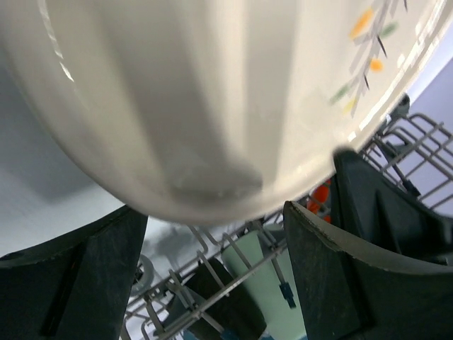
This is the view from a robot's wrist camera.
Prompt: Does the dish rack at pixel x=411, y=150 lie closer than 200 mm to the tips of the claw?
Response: No.

